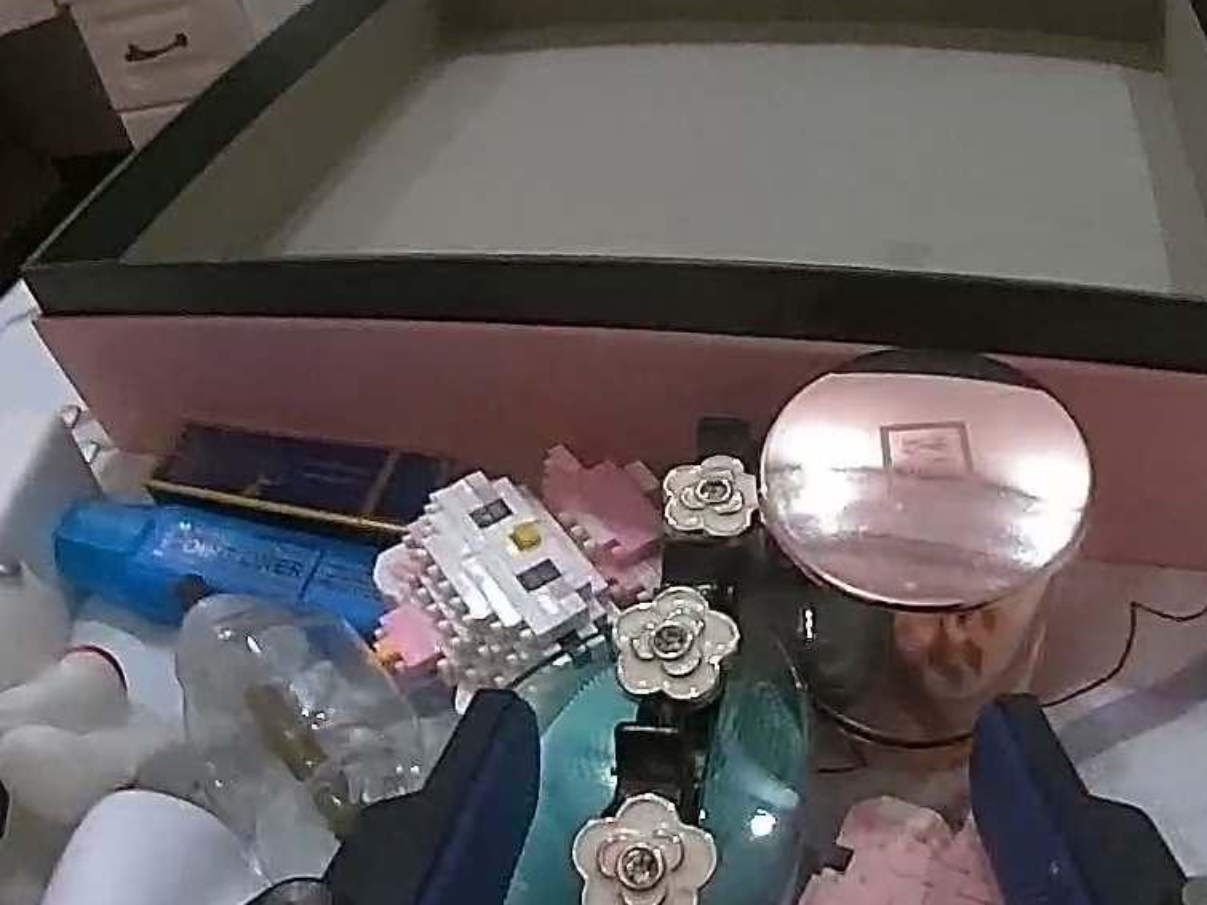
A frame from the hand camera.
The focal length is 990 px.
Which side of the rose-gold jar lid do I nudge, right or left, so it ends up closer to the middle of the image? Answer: Right
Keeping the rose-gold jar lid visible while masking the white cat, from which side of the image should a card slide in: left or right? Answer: Left
